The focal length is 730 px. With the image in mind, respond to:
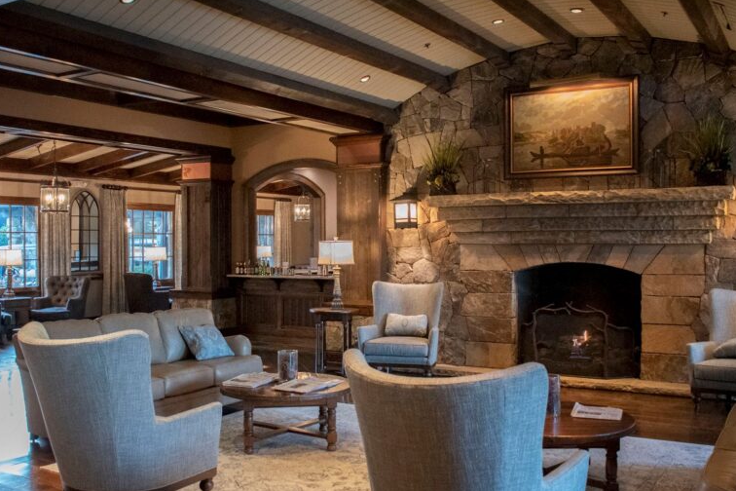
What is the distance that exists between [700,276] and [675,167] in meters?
1.08

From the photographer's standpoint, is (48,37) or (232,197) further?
(232,197)

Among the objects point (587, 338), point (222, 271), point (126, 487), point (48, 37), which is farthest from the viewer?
point (222, 271)

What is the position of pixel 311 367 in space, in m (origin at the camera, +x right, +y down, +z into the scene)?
(-0.66, 1.41, 8.44)

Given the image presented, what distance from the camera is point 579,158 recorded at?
758 cm

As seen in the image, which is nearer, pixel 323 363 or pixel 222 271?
pixel 323 363

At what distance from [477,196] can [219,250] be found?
13.7 feet

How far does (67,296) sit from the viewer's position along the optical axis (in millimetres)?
11918

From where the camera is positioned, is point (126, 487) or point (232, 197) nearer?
point (126, 487)

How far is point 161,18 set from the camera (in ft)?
17.0

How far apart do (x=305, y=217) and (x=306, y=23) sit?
29.7ft

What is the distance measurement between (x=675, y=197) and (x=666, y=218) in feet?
0.97

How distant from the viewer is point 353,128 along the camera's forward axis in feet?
28.2

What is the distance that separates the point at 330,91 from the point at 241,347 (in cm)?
277

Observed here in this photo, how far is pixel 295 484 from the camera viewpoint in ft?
14.0

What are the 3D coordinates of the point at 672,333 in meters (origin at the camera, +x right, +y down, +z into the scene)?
(2.96, 0.86, 7.28)

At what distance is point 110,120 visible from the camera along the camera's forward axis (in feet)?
28.1

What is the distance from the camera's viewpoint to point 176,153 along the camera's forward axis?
32.5 ft

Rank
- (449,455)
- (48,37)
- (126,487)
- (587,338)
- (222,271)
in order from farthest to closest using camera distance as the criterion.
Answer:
1. (222,271)
2. (587,338)
3. (48,37)
4. (126,487)
5. (449,455)

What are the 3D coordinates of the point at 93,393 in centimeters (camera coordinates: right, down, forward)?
(-129, 69, 338)

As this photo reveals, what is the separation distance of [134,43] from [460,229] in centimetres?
417

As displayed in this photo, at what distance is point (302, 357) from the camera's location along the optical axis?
9180mm

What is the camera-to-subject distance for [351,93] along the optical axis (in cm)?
776
